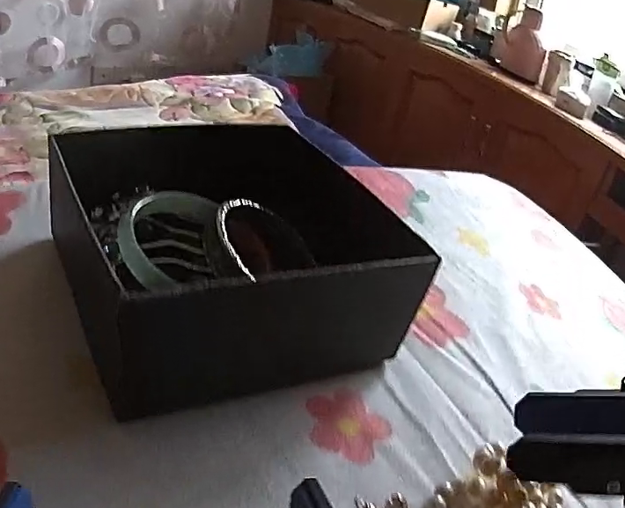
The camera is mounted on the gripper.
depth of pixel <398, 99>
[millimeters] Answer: Pixel <398, 99> sits about 1758 millimeters away.
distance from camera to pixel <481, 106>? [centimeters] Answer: About 150.9 centimeters.
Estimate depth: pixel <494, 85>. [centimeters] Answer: I'd say 146.6 centimeters.
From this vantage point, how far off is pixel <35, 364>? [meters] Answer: That's 0.182 meters.
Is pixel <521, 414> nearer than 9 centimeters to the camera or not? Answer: No.
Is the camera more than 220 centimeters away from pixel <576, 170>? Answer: No.
